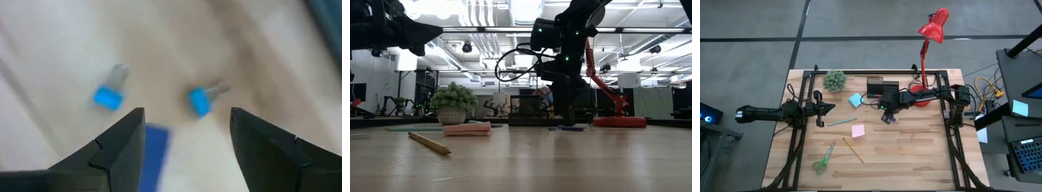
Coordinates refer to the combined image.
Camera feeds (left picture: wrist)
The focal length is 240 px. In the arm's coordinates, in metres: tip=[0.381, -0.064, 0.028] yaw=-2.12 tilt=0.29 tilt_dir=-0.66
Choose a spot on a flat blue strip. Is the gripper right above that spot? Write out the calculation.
Flat blue strip: pixel (150, 159)
Going straight down, the gripper lands at: (186, 102)
Gap right in the image ≈ -0.022 m
Gap up in the image ≈ -0.035 m
Image right, in the arm's axes = (cos(yaw), sin(yaw)) = (cos(-2.12), sin(-2.12)) = (-0.522, -0.853)
Image up, in the arm's axes = (-sin(yaw), cos(yaw)) = (0.853, -0.522)
Move = gap right × image right + gap up × image up = -0.022 × (-0.522, -0.853) + (-0.035) × (0.853, -0.522) = (-0.018, 0.037) m
New position = tip + move = (0.381, -0.064) + (-0.018, 0.037) = (0.363, -0.027) m
Length of the move = √((-0.018)² + 0.037²) = 0.041 m
Lined up (within 0.02 m)? 0.041 ≥ 0.02, so no
